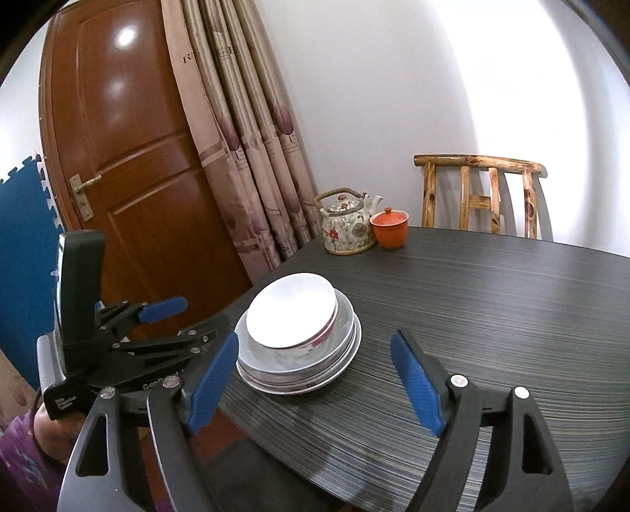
Which is the more distant of pixel [311, 204] and pixel [303, 375]?
pixel [311, 204]
How far away from the viewer does pixel [327, 91] sit in mm? No need to be exact. Number only.
734
Checking: how far is pixel [471, 202] from my camera right now in mm? No need to be exact. Number only.
577
Would you say pixel [269, 156] sits under 1700 mm away from the camera? True or false?
true
Guess how far pixel [248, 166] is from the lens. Report lengths in mm. No need to be exact. Number only.
837
